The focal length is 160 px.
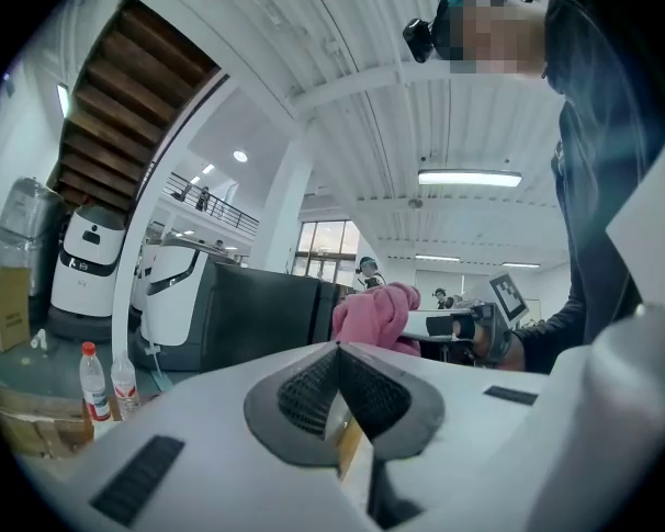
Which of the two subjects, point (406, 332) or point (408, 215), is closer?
point (406, 332)

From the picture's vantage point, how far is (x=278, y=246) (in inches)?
50.56

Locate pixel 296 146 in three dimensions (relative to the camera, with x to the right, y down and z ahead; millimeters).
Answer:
(-362, -1200, 1421)

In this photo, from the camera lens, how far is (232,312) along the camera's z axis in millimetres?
358

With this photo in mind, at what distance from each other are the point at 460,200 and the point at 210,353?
10.375 ft

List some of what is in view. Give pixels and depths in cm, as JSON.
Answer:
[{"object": "cloth", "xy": [374, 319], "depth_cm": 14.9}]

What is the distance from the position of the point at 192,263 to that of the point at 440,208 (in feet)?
10.350

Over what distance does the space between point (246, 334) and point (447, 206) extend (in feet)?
9.545

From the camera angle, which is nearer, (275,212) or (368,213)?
(275,212)

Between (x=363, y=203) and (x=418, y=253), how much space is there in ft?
7.822

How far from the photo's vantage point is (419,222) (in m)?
3.124

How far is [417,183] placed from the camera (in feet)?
6.861

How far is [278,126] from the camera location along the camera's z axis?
1307mm

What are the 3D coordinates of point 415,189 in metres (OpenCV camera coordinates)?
(1.271, -1.174, 2.237)

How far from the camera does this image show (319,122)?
1.460 metres

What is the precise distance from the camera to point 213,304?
397mm

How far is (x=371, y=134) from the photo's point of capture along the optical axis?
1512mm

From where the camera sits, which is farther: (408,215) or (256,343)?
(408,215)
